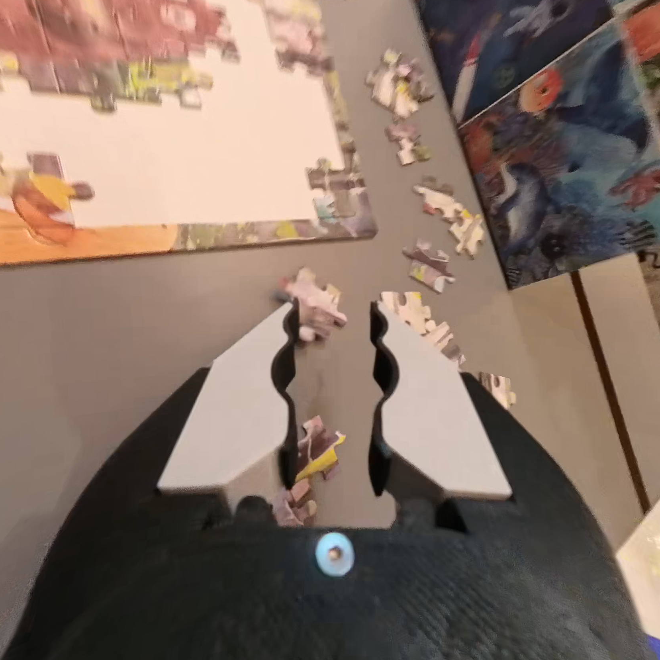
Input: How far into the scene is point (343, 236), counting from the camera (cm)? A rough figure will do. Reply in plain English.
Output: From where the picture was taken, point (343, 236) is about 21 cm away.
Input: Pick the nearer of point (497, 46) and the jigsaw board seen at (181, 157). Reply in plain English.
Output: Comparing point (497, 46) and the jigsaw board seen at (181, 157), the smaller distance from the camera belongs to the jigsaw board seen at (181, 157).
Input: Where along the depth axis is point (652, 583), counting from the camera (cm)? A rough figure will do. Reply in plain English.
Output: The estimated depth of point (652, 583) from the camera is 29 cm.
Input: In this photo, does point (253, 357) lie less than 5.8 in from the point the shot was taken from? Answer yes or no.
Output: Yes
